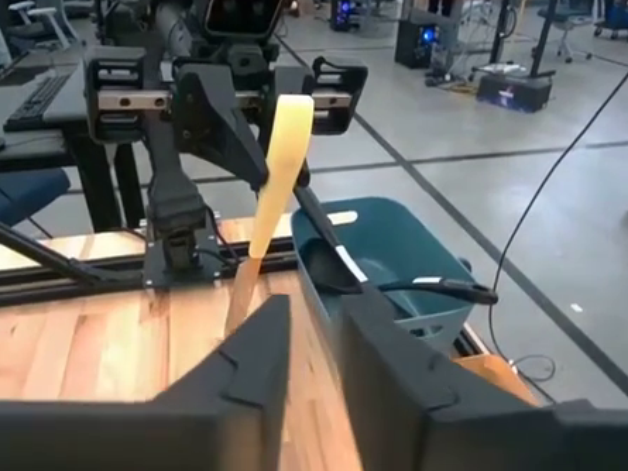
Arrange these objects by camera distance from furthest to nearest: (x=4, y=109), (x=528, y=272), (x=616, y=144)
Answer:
(x=616, y=144), (x=528, y=272), (x=4, y=109)

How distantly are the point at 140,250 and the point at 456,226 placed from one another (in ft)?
6.75

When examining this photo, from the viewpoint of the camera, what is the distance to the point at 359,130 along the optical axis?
12.208 feet

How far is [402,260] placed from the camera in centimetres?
73.4

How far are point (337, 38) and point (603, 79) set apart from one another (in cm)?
328.9

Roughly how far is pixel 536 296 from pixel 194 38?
6.939ft

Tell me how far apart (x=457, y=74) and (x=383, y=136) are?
1.89 m

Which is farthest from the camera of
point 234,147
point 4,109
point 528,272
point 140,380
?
point 528,272

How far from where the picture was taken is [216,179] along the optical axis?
292.2cm

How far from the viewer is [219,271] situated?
0.73 m

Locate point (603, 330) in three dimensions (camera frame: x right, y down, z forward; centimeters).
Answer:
(114.2, 37.8, 190.2)

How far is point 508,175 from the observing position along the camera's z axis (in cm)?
309.3

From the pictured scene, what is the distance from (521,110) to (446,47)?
4.141 ft

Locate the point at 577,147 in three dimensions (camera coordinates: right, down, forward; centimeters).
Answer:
(191.1, -64.3, 347.8)

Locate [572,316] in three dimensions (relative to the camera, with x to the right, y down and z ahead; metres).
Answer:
(1.059, 0.335, 1.968)

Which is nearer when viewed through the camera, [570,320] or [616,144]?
[570,320]

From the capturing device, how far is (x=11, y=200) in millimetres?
1374

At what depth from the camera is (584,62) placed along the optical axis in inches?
216.51

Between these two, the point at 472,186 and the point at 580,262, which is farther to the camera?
the point at 472,186

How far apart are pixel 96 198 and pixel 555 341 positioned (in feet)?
5.68

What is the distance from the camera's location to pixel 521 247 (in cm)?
239.1

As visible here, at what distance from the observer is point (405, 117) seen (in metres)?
3.98

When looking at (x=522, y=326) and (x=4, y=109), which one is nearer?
(x=4, y=109)
